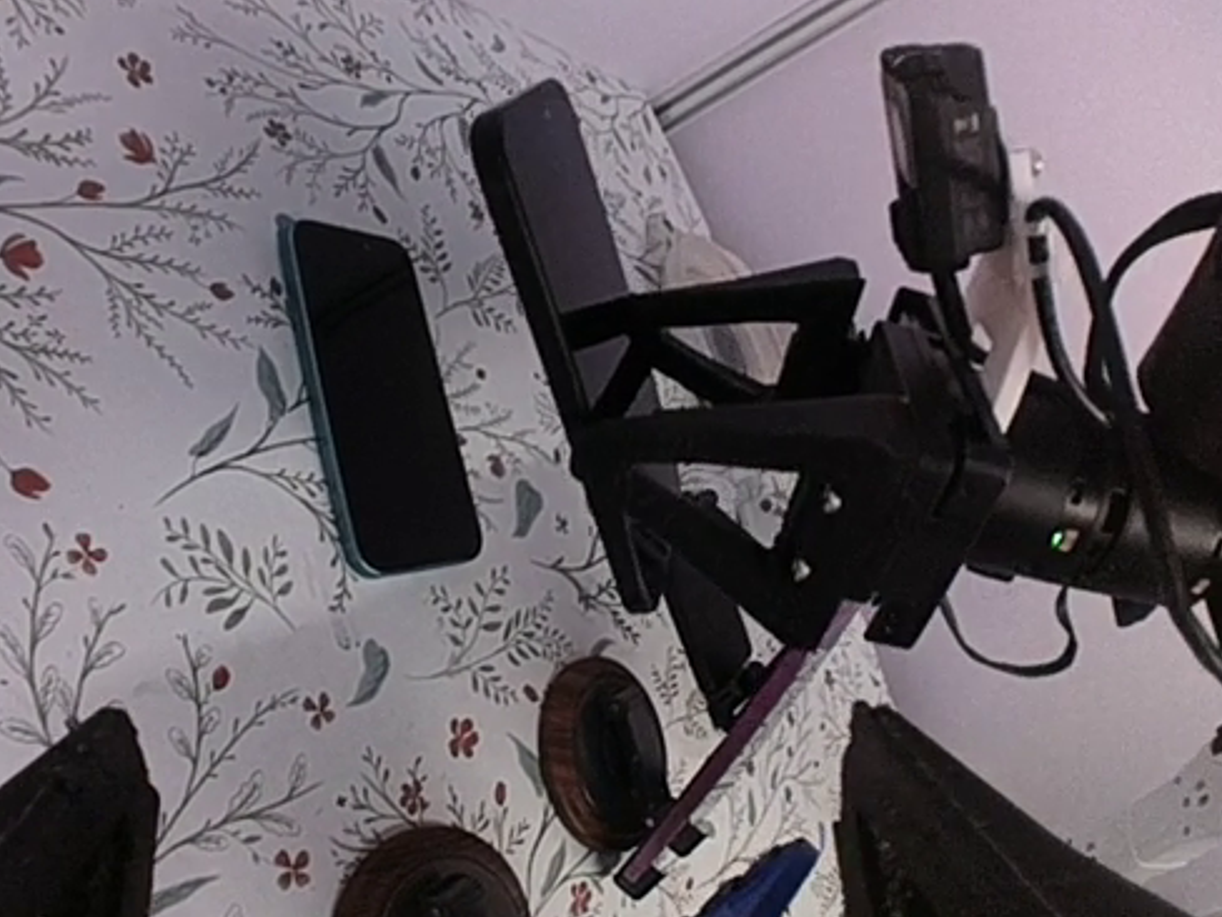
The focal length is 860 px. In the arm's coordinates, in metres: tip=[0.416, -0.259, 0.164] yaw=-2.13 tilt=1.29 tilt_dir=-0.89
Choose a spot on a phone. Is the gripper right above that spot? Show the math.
Phone: at (369, 364)
Where the gripper would land: (30, 799)
Offset right in the picture ≈ 0.089 m
Offset up in the picture ≈ 0.188 m
Picture right, in the arm's axes = (cos(yaw), sin(yaw)) = (cos(-2.13), sin(-2.13)) = (-0.531, -0.848)
Picture up, in the arm's axes = (-sin(yaw), cos(yaw)) = (0.848, -0.531)
Move = offset right × picture right + offset up × picture up = 0.089 × (-0.531, -0.848) + 0.188 × (0.848, -0.531) = (0.112, -0.175) m
Target = tip + move = (0.416, -0.259) + (0.112, -0.175) = (0.528, -0.434) m
Distance to move = √(0.112² + (-0.175)²) = 0.208 m
Lined up (within 0.02 m)? 0.208 ≥ 0.02, so no
